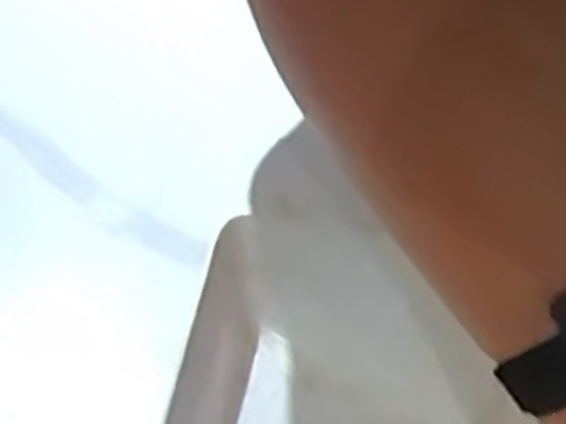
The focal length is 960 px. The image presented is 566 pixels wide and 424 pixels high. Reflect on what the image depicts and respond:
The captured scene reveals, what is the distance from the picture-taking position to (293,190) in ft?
1.45

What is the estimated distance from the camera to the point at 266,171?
1.460ft

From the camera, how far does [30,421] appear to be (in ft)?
1.31

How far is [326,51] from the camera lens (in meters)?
0.29

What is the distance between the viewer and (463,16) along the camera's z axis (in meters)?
0.29

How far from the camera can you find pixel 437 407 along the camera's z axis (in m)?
0.50

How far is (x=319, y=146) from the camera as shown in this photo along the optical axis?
443 mm

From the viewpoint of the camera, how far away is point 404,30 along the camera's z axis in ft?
0.93

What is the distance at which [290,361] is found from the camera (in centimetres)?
48.4
